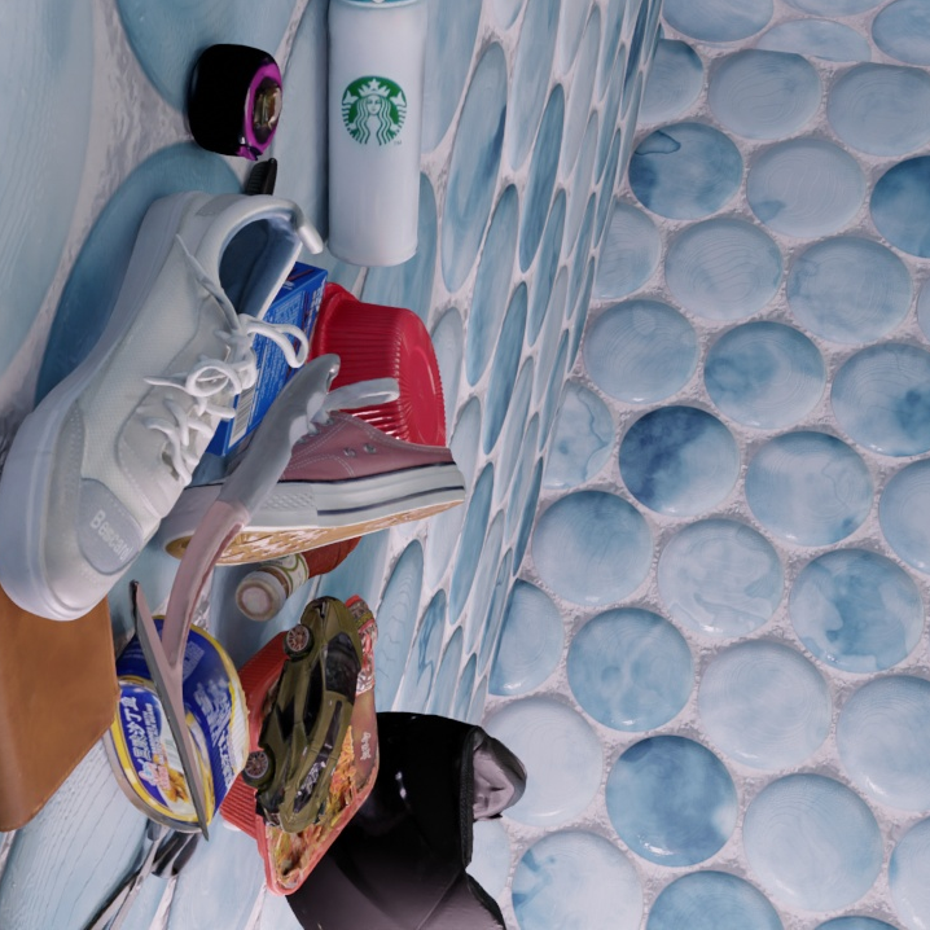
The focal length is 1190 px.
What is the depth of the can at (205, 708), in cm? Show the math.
Edges: (193, 626), (193, 829)
Physical size ≈ 11.9 cm
Size in pixels = 829 − 626 = 203 px
Depth = focal length × physical size / size in pixels = 1190 × 11.9 / 203 = 69.8 cm
